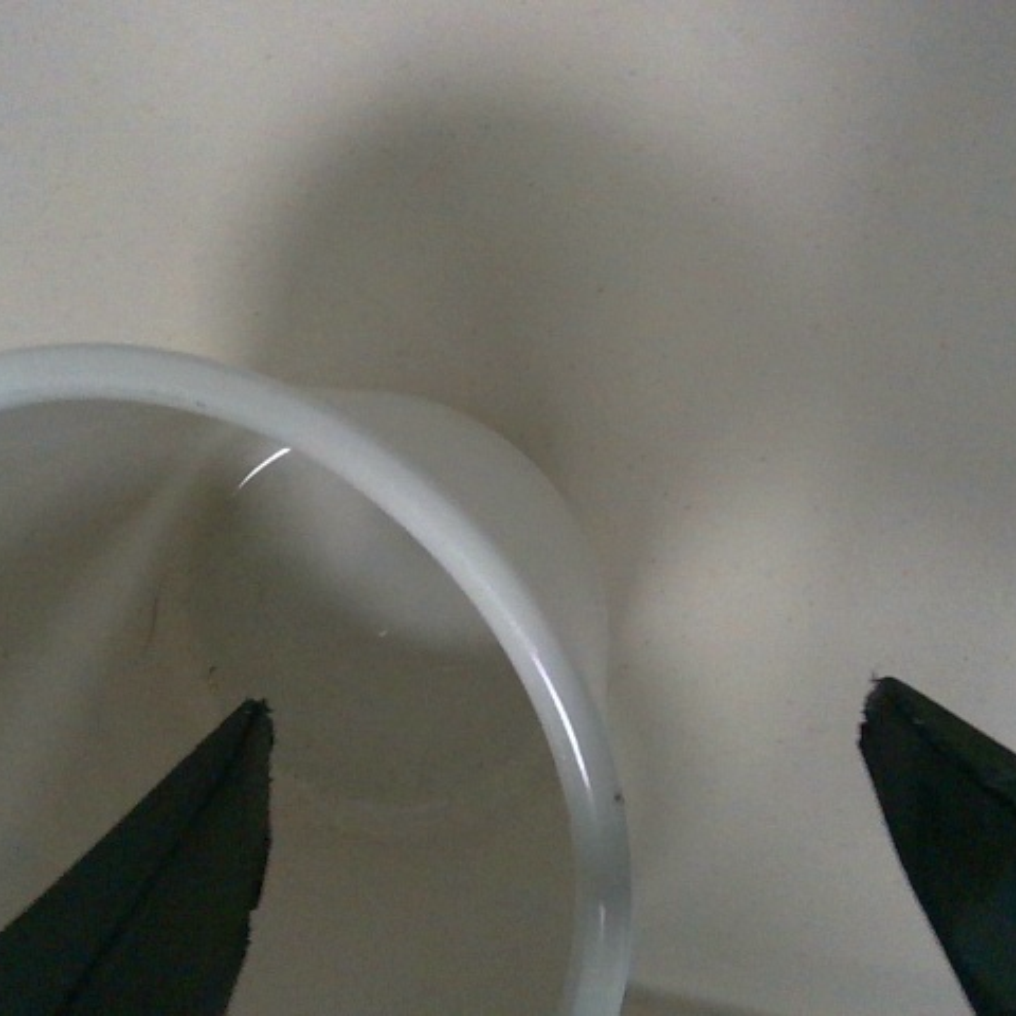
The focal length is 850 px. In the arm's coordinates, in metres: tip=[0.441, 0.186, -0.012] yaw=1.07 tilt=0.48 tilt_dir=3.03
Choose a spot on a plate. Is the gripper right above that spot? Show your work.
Plate: pixel (398, 614)
Going straight down, the gripper lands at: (566, 610)
Gap right in the image ≈ -0.030 m
Gap up in the image ≈ -0.001 m
Image right, in the arm's axes = (cos(yaw), sin(yaw)) = (cos(1.07), sin(1.07)) = (0.480, 0.877)
Image up, in the arm's axes = (-sin(yaw), cos(yaw)) = (-0.877, 0.480)
Move = gap right · image right + gap up · image up = -0.030 · (0.480, 0.877) + (-0.001) · (-0.877, 0.480) = (-0.014, -0.027) m
Goal = tip + move = (0.441, 0.186) + (-0.014, -0.027) = (0.427, 0.159) m
Distance to move = √((-0.014)² + (-0.027)²) = 0.030 m
Lined up (within 0.02 m)? 0.030 ≥ 0.02, so no
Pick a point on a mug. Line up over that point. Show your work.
Mug: pixel (483, 530)
Going straight down, the gripper lands at: (566, 610)
Gap right in the image ≈ -0.001 m
Gap up in the image ≈ 0.023 m
Image right, in the arm's axes = (cos(yaw), sin(yaw)) = (cos(1.07), sin(1.07)) = (0.480, 0.877)
Image up, in the arm's axes = (-sin(yaw), cos(yaw)) = (-0.877, 0.480)
Move = gap right · image right + gap up · image up = -0.001 · (0.480, 0.877) + 0.023 · (-0.877, 0.480) = (-0.021, 0.010) m
Goal = tip + move = (0.441, 0.186) + (-0.021, 0.010) = (0.420, 0.196) m
Distance to move = √((-0.021)² + 0.010²) = 0.023 m
Lined up to begin with (within 0.02 m)? 0.023 ≥ 0.02, so no
